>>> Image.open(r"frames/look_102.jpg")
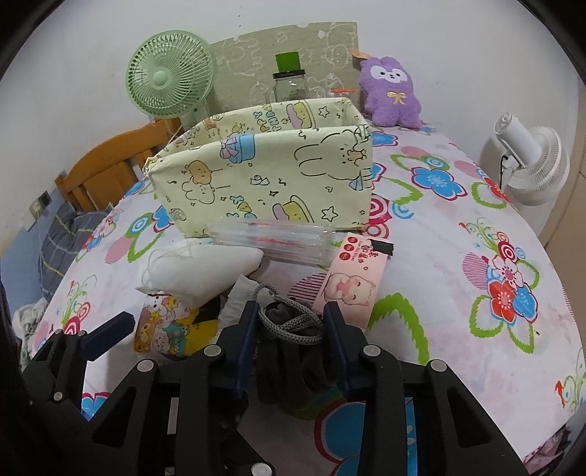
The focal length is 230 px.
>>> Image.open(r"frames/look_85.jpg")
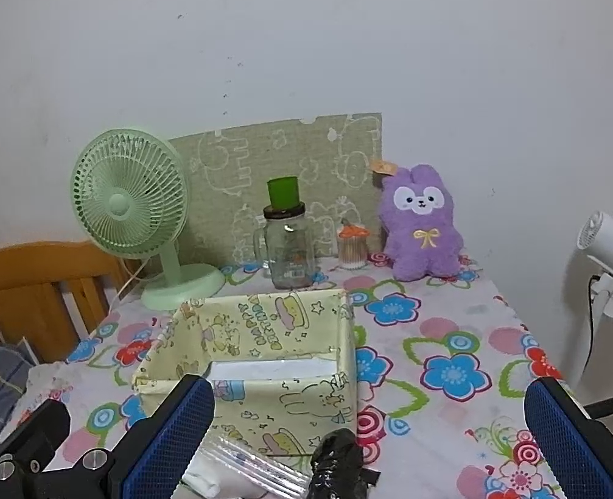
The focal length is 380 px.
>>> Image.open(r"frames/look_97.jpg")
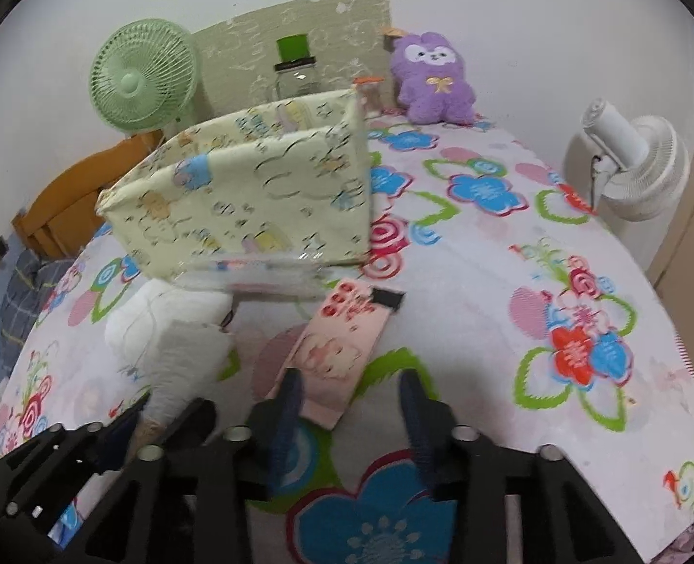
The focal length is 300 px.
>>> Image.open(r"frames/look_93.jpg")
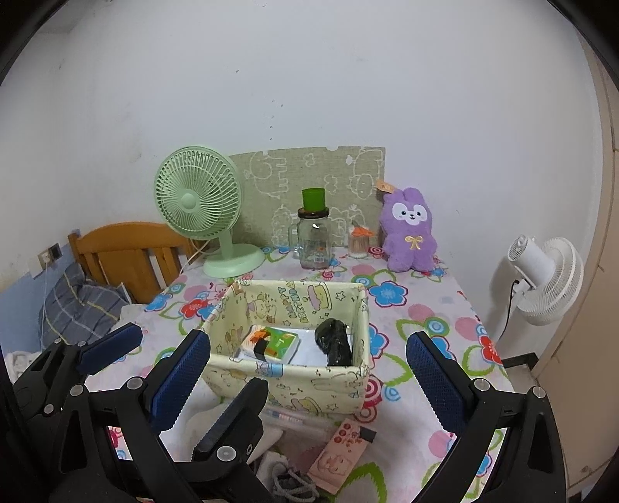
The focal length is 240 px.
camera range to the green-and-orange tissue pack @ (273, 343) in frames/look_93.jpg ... 32.3 cm
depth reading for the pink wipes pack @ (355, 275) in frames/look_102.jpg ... 15.7 cm
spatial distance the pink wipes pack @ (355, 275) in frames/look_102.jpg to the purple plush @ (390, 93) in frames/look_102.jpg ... 45.4 cm
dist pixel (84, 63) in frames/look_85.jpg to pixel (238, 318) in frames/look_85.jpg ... 70.6 cm
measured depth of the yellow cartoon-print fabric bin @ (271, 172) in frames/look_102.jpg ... 16.4 cm
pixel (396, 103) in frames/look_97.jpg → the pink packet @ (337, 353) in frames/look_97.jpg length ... 57.7 cm
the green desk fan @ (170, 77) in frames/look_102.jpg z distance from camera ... 29.9 cm
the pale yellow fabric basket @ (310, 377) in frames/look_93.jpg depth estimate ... 21.0 cm
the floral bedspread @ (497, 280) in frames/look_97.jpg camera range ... 17.8 cm
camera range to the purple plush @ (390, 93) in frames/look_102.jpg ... 37.1 cm
